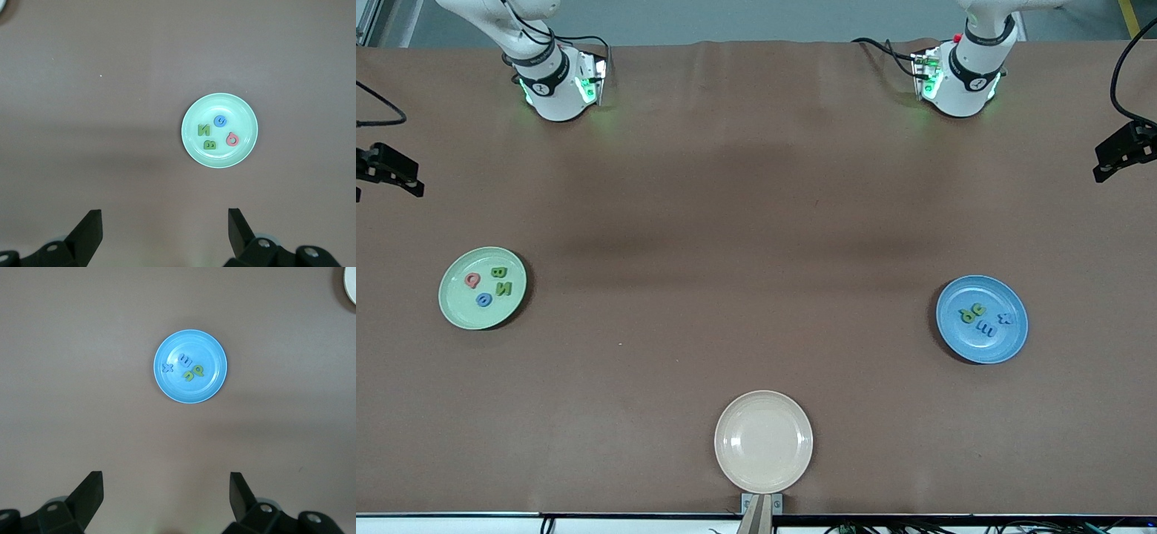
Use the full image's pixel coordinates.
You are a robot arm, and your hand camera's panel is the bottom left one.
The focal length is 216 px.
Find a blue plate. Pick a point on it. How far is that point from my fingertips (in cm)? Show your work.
Where the fingertips would meet: at (166, 484), depth ~ 16.4 cm
Blue plate: at (189, 391), depth ~ 61.4 cm
Forward = object depth - fingertip depth = 61.4 - 16.4 = 45.0 cm
Right of the fingertips ~ 3.8 cm
Down from the fingertips ~ -9.4 cm
Distance = sqrt(forward**2 + right**2 + down**2) = sqrt(45.0**2 + 3.8**2 + (-9.4)**2) = 46.1 cm
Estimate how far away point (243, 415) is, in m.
0.63
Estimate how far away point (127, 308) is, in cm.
59.1
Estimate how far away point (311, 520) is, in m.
0.09
